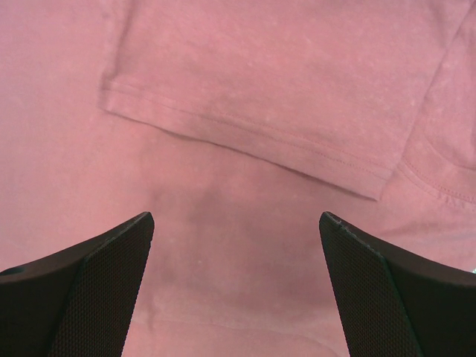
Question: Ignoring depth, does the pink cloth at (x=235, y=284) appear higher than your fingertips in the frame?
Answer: No.

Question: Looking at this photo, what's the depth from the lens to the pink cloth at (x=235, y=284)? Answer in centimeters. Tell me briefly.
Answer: Its depth is about 21.4 centimetres.

